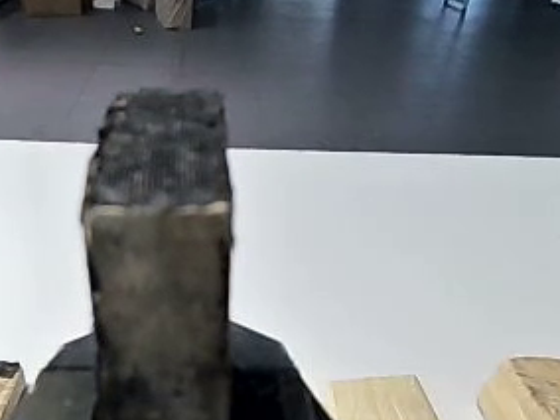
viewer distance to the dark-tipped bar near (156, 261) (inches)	2.1
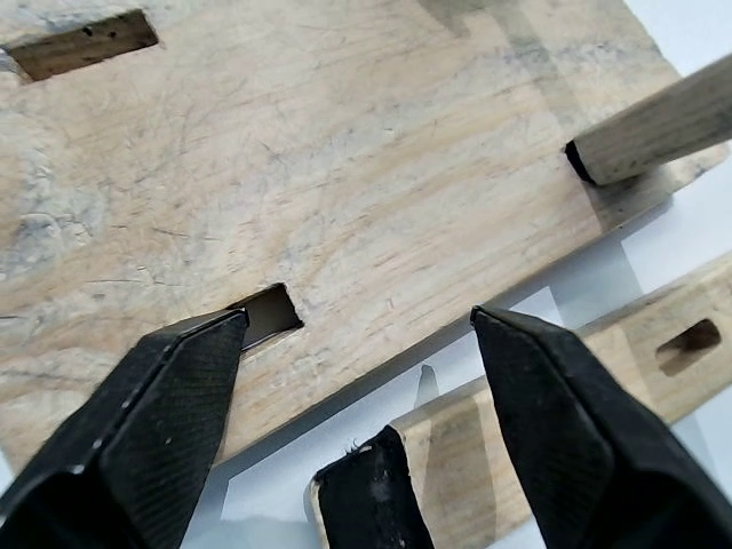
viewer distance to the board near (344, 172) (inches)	4.3
